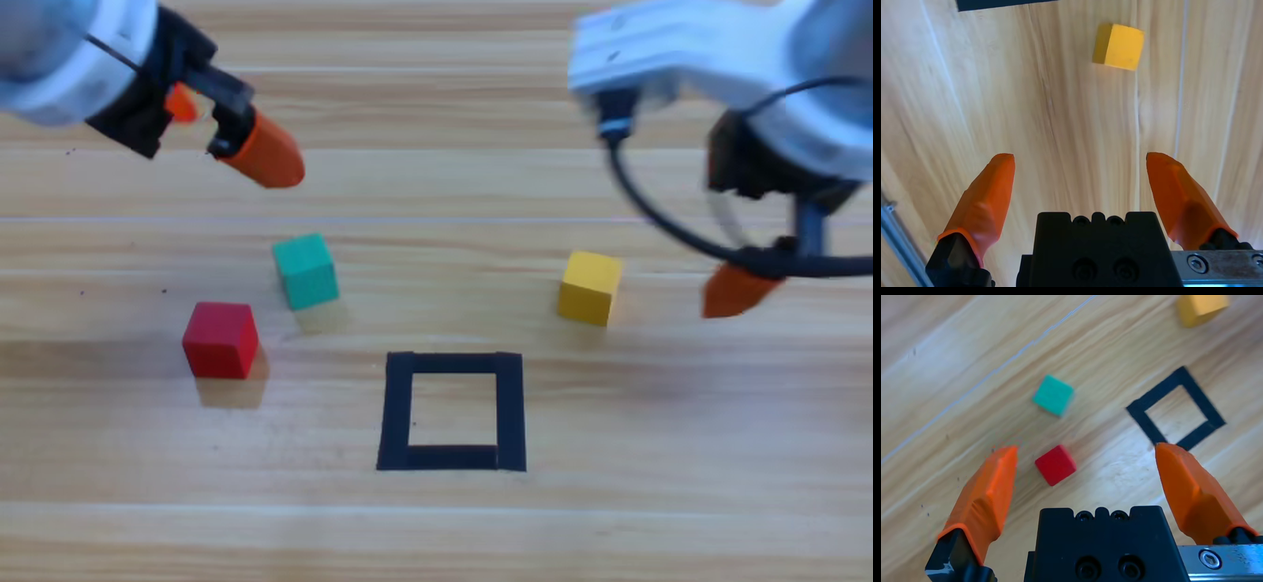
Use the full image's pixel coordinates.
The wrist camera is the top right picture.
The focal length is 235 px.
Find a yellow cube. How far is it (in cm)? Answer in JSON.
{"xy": [1119, 47], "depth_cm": 24.0}
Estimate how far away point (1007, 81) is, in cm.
26.0
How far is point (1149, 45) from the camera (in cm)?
28.8
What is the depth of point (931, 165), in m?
0.274
